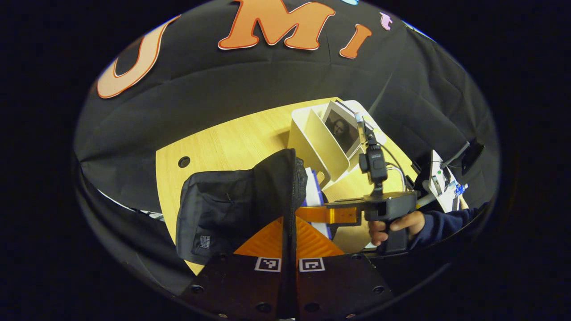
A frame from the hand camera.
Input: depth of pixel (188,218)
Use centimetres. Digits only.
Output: 29.8
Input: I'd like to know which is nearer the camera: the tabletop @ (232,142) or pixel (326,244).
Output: pixel (326,244)
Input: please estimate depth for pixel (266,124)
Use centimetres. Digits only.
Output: 62.2
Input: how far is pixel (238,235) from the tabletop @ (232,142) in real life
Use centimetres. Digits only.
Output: 39.7
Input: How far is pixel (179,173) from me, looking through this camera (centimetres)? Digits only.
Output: 44.7
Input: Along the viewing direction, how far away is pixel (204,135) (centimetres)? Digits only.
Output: 55.3
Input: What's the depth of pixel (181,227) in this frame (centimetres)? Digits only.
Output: 27.5
